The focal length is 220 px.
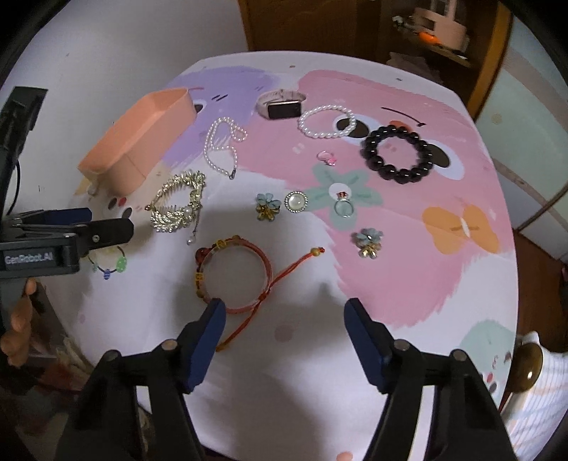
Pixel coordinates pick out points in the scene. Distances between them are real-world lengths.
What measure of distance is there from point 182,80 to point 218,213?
1.374ft

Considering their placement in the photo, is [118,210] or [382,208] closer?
[382,208]

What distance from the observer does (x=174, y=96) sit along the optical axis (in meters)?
0.251

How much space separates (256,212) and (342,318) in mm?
113

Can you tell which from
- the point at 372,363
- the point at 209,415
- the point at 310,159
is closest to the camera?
the point at 372,363

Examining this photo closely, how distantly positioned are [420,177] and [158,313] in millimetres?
278

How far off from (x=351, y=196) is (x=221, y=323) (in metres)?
0.151

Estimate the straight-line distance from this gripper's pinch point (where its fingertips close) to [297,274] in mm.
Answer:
38

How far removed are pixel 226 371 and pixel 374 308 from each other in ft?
0.398

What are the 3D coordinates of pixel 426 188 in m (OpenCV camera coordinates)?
(0.148, -0.058, 0.187)

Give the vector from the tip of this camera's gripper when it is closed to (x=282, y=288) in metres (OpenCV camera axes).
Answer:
(-0.002, -0.003, 0.031)

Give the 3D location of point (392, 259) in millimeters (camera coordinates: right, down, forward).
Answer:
(88, 12, 162)

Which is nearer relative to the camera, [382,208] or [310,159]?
[382,208]

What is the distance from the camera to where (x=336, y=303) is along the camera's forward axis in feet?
0.502

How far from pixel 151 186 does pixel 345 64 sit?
1.399ft

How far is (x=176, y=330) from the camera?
6.00 inches

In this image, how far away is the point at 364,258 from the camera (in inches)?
6.47

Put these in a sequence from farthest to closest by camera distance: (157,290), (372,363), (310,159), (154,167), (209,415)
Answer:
1. (154,167)
2. (310,159)
3. (157,290)
4. (209,415)
5. (372,363)

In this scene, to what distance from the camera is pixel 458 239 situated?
0.162 m

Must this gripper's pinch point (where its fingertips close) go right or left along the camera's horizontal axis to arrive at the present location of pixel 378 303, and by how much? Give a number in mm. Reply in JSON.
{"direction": "right", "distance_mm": 70}

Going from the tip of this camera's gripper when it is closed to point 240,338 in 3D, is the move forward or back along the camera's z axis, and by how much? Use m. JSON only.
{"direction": "forward", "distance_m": 0.019}

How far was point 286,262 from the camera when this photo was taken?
0.169 m

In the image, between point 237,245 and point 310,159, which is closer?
point 237,245

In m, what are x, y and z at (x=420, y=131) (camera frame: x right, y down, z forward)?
(0.186, -0.155, 0.224)

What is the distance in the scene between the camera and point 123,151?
26.0 centimetres

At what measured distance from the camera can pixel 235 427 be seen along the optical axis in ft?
0.390

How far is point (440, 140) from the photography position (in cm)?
21.6
